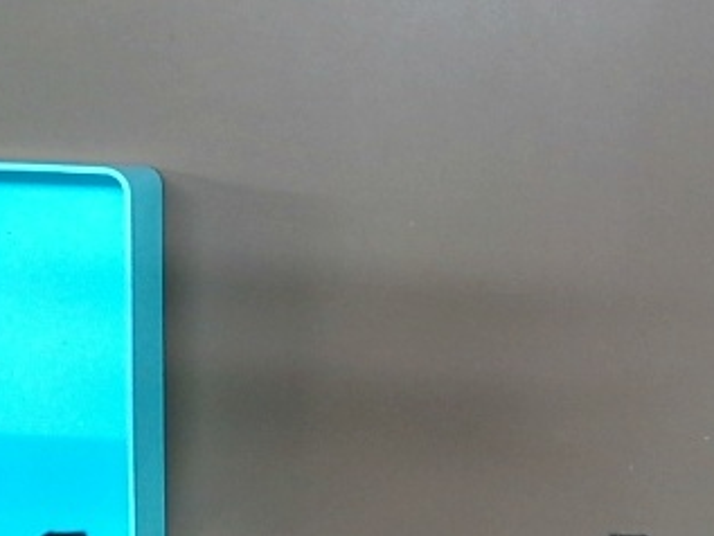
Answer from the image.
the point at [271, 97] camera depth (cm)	58.6
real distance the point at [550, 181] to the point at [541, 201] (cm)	1.5
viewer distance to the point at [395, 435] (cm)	63.3
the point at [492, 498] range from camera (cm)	64.0
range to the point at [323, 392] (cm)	62.9
